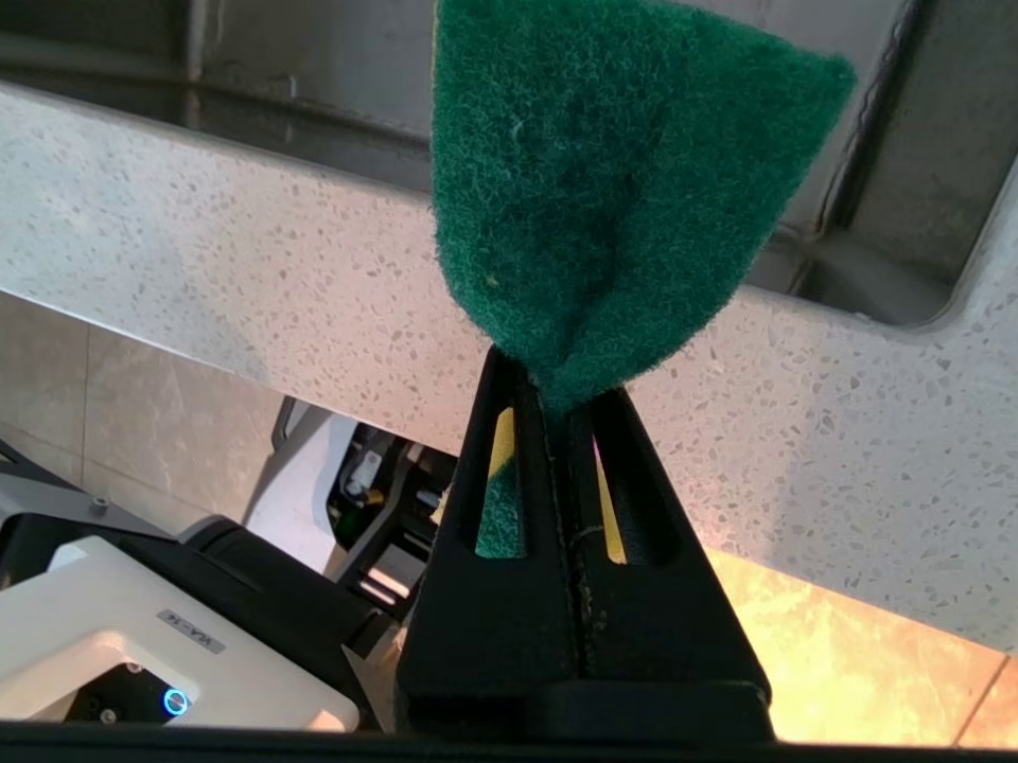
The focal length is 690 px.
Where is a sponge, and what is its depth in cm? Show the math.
Pixel: (609, 180)
Edges: (433, 207), (786, 207)
Apparent size = 786 − 433 = 353 px
Real size ≈ 5.1 cm
Distance from the camera = focal length × real size ÷ apparent size = 690 × 5.1 ÷ 353 = 10.0 cm
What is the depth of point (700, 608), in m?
0.076
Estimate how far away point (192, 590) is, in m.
0.413
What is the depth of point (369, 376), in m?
0.306
